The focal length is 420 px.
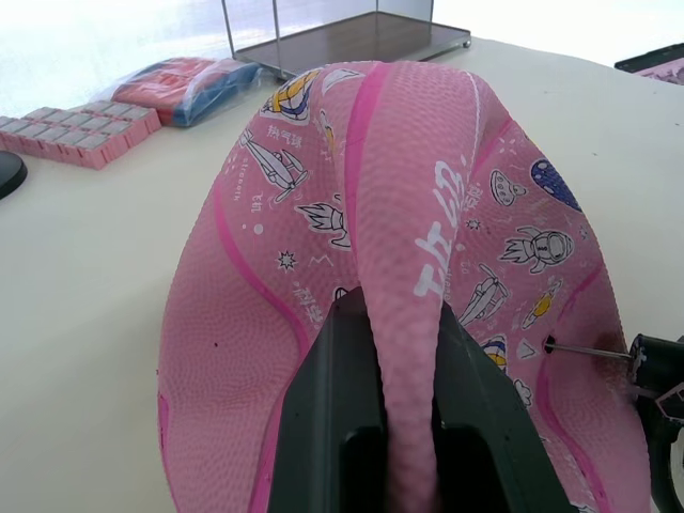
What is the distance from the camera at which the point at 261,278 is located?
12.2 cm

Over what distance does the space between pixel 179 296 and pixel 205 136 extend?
1.065ft

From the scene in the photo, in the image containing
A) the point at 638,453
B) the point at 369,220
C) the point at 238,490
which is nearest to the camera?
the point at 369,220

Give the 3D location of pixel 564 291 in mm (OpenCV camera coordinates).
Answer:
(72, 11, 136)

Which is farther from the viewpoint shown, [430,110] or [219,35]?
[219,35]

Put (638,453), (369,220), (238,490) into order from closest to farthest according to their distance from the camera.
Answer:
(369,220), (238,490), (638,453)

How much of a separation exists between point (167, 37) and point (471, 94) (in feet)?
2.004

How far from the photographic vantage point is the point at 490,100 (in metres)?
0.118

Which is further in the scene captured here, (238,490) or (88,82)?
(88,82)

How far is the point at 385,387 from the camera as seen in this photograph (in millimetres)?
60

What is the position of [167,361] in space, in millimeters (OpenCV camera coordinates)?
(-54, 32, 131)

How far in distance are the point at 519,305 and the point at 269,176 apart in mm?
87

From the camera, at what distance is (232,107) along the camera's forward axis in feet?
1.529

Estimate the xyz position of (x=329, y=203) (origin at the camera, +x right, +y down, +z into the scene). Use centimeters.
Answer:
(-0.4, -1.4, 11.4)

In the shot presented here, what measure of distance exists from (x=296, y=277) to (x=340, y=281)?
0.013 meters

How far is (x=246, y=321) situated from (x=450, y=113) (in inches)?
3.09

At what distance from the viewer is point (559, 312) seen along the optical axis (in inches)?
5.41

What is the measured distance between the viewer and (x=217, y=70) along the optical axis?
0.477 metres

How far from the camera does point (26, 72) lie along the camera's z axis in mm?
498

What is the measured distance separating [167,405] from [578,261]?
0.136 metres

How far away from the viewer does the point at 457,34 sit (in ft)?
2.043

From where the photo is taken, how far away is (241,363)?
0.121 meters

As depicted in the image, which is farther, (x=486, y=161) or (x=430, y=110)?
(x=486, y=161)
